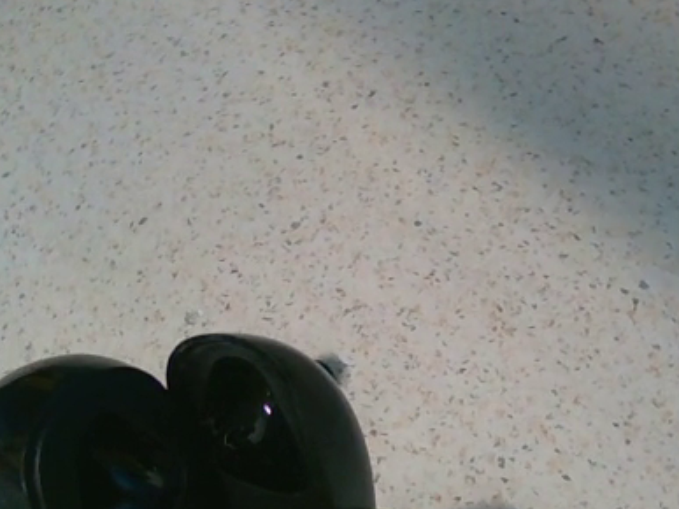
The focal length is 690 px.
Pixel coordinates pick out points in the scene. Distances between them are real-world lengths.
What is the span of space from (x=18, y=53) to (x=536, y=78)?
0.310 meters

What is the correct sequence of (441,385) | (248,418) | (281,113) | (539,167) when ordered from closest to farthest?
1. (248,418)
2. (441,385)
3. (539,167)
4. (281,113)

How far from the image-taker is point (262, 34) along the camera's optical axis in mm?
404

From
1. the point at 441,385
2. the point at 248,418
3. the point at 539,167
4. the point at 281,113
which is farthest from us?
the point at 281,113

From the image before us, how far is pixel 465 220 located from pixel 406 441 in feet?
0.369

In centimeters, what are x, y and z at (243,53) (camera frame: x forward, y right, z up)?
(40.1, -5.5, 11.5)

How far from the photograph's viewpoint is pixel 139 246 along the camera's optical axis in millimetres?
370

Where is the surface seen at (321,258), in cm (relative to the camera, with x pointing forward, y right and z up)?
(35.0, -0.9, -0.3)

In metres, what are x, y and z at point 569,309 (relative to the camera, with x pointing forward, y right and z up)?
(0.320, 0.107, -0.026)

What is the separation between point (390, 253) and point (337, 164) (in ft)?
0.191

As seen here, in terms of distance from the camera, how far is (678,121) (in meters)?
0.343

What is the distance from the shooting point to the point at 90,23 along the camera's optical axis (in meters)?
0.429

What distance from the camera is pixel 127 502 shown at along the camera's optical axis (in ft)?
0.255

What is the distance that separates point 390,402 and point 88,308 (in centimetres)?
16.8

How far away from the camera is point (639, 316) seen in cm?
31.3

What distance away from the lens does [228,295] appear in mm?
351

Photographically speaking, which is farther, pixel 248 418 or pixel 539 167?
pixel 539 167

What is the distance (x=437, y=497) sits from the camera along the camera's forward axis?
301mm

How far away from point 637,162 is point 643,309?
75 millimetres

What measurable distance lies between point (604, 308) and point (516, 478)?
0.089 meters

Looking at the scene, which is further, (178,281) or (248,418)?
(178,281)

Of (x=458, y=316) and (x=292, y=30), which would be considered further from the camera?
(x=292, y=30)

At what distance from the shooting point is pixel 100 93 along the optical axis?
409 mm
